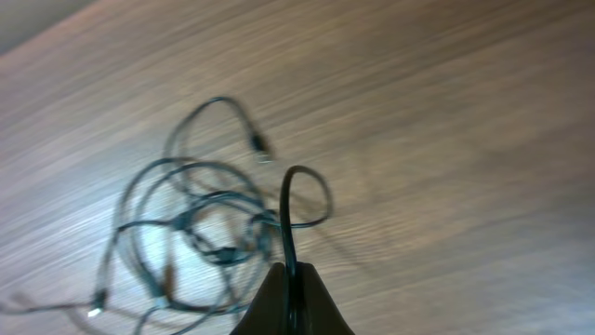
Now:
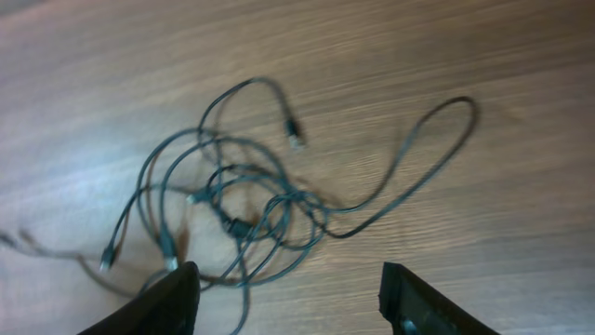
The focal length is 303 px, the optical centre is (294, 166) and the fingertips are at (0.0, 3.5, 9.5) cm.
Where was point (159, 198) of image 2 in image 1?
[137, 235]
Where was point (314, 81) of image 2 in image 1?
[273, 91]
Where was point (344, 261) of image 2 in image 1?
[331, 271]
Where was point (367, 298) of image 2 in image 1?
[361, 306]
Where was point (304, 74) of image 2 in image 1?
[262, 86]
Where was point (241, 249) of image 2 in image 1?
[227, 275]
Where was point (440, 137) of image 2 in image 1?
[406, 128]
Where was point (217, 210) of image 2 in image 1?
[195, 238]
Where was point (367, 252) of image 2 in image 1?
[353, 259]
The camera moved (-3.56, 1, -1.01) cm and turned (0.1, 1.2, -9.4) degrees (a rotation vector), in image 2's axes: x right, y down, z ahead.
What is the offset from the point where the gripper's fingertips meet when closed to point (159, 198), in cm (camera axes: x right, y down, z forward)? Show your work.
Match in image 1: (137, 235)
Lens distortion: small
Corrected for the turn = (137, 235) rotated by (-0.1, -1.2, 9.4) degrees = (119, 209)
Parallax in x = 119 - 159 = -40 px
Pixels from centre = 119 - 294 = -175 px
Depth = (focal length * move right - pixels from centre * move ahead) / parallax = (303 * (-3.56) - (-175) * (-1.01)) / (-40) = (-1078.68 - 176.75) / (-40) = -1255.43 / (-40) = 31.4 cm
Right of the camera ~ -14.2 cm
Down from the camera ~ 3.3 cm
Offset = (right, down, depth) - fingertips = (-14.2, 3.3, 31.4) - (0.0, 3.5, 9.5) = (-14.2, -0.2, 21.9) cm
Is that point where the fingertips would close? no
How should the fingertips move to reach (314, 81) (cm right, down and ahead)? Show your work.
Match in image 1: (273, 91)
Lens distortion: small
Corrected for the turn = (273, 91) rotated by (-0.1, -1.2, 9.4) degrees = (279, 89)
Parallax in x = 279 - 314 = -35 px
Pixels from centre = 279 - 294 = -15 px
Depth = (focal length * move right - pixels from centre * move ahead) / parallax = (303 * (-3.56) - (-15) * (-1.01)) / (-35) = (-1078.68 - 15.15) / (-35) = -1093.83 / (-35) = 31.3 cm
Right of the camera = (x - centre x) * depth / focal length = (314 - 294) * 31.3 / 303 = 2.1 cm
Down from the camera = (y - centre y) * depth / focal length = (81 - 166) * 31.3 / 303 = -8.8 cm
Offset = (right, down, depth) - fingertips = (2.1, -8.8, 31.3) - (0.0, 3.5, 9.5) = (2.1, -12.3, 21.8) cm
Is that point where the fingertips would close? no
